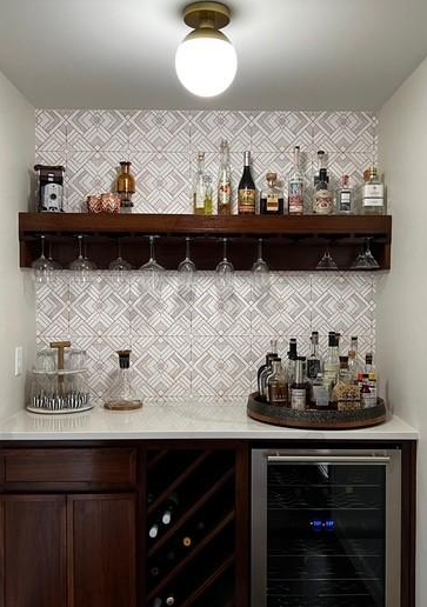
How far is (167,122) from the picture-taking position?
10.2ft

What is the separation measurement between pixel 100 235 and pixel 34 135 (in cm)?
65

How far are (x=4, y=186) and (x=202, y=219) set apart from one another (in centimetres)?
85

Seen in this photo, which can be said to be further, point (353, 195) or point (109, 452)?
point (353, 195)

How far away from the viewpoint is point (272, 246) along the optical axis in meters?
3.07

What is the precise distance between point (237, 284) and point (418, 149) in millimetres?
1052

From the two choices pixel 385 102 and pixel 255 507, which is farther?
pixel 385 102

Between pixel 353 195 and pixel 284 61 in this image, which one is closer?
pixel 284 61

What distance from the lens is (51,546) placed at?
2412mm

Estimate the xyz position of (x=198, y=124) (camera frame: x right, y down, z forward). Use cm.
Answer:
(-8, -89, 311)

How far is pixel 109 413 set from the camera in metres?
2.85

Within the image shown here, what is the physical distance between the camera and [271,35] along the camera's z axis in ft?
7.26

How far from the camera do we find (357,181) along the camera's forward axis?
3122 mm

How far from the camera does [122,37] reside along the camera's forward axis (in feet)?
7.26

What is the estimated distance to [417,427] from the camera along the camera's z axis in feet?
8.10

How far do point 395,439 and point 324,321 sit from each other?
2.67ft

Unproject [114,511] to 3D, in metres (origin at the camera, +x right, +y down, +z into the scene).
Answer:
(-0.39, 0.83, 2.43)

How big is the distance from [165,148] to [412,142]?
3.86 ft

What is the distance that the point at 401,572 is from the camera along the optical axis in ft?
8.02

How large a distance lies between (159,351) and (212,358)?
10.5 inches

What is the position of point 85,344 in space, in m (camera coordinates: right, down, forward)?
(-0.64, 0.20, 3.08)
